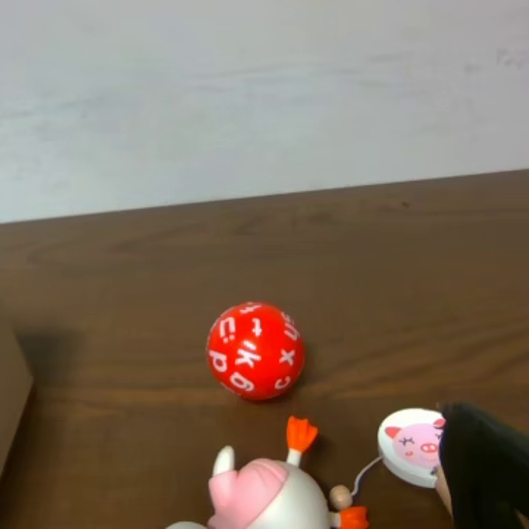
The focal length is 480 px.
- Can I get the width of the red ball?
- 5.8 cm
- Range to the red ball?
- 28.3 cm
